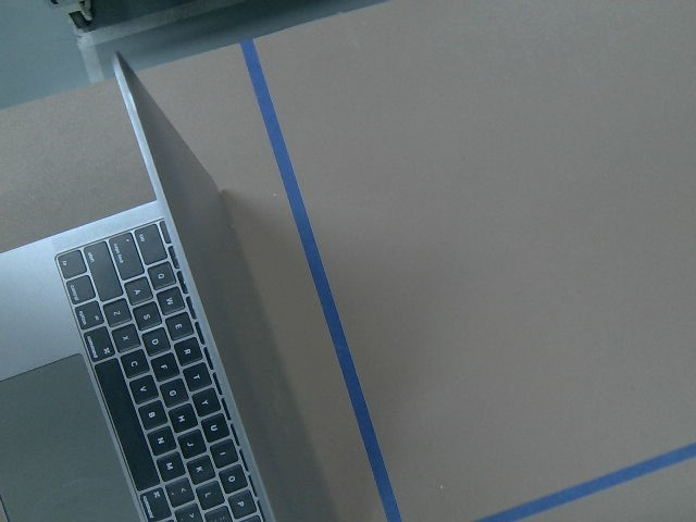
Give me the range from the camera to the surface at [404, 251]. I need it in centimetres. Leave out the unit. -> 38.4
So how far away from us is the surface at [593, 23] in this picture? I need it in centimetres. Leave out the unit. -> 39.7
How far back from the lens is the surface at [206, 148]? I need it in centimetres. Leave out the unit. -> 37.9
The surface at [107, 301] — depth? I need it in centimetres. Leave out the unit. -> 35.8
